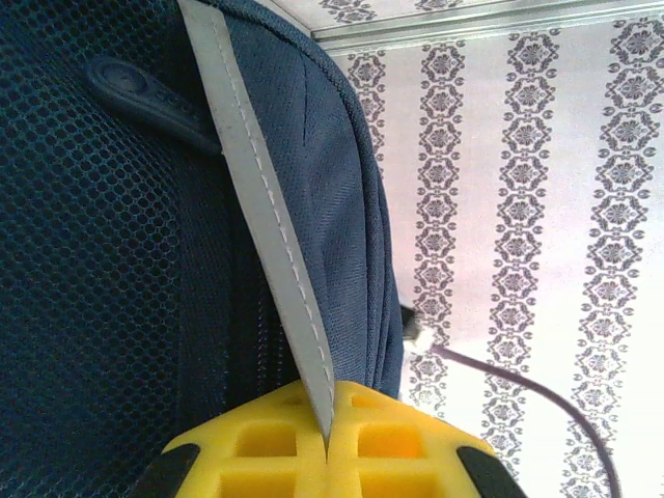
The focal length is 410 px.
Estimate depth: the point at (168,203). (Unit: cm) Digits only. 9.1
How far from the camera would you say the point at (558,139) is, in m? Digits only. 0.621
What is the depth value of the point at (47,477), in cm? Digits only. 7.9
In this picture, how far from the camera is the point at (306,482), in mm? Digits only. 55
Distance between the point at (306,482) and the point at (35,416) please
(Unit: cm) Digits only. 5.9
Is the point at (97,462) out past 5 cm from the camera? yes
